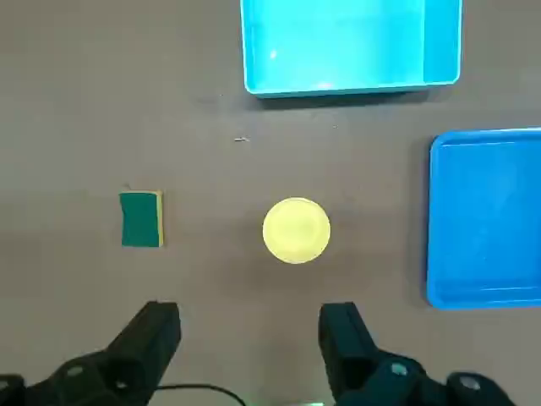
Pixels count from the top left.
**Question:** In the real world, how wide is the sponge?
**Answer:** 7.9 cm

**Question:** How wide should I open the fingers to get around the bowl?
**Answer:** 12.2 cm

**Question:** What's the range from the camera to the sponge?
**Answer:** 61.4 cm

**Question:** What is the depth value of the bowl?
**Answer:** 60.0 cm

